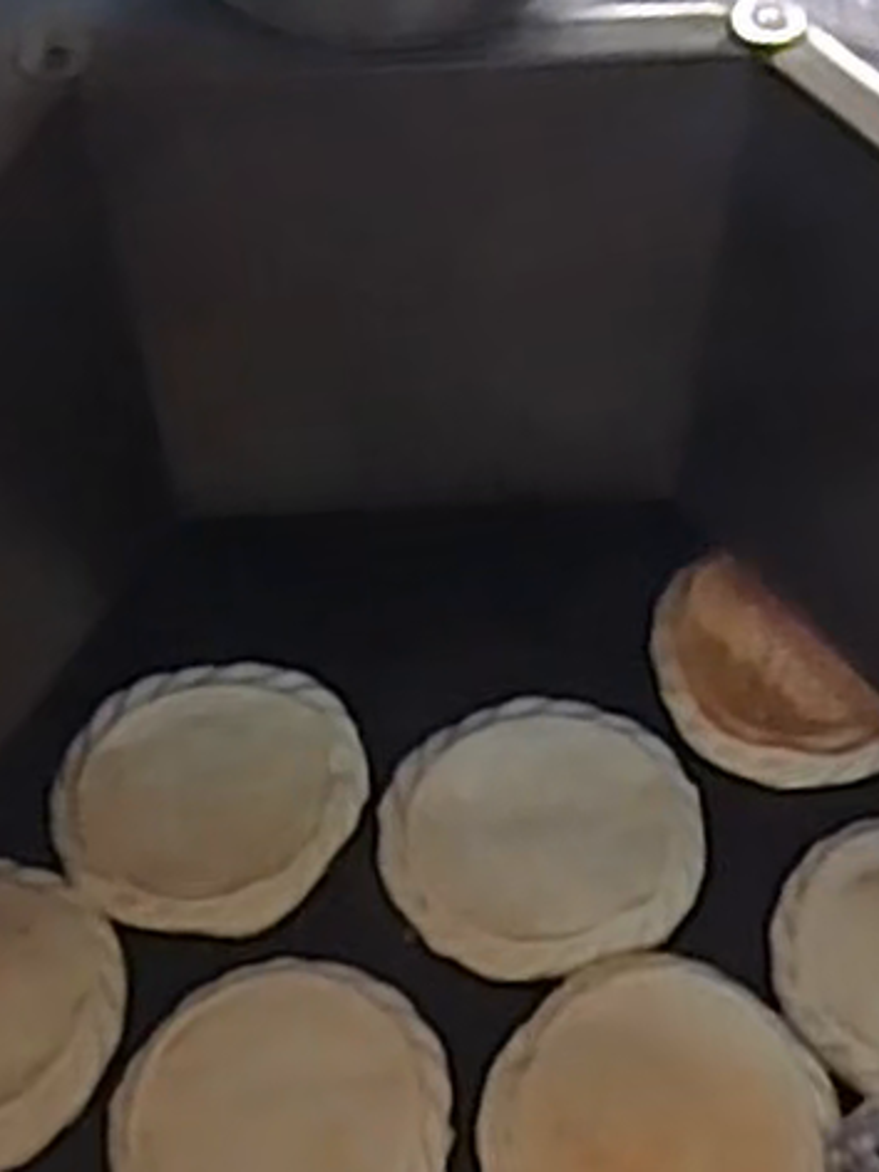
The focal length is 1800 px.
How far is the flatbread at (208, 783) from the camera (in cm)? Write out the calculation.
Endpoints: (49, 797), (368, 795)
Physical size ~ 14.0 cm
Size in pixels = sqrt((368 - 49)**2 + (797 - 795)**2) = 319 px
Distance = focal length * physical size / size in pixels = 1800 * 14.0 / 319 = 79.0 cm
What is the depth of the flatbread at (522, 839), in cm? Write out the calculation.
Endpoints: (377, 841), (707, 841)
Physical size ~ 14.2 cm
Size in pixels = 707 - 377 = 330 px
Distance = focal length * physical size / size in pixels = 1800 * 14.2 / 330 = 77.5 cm
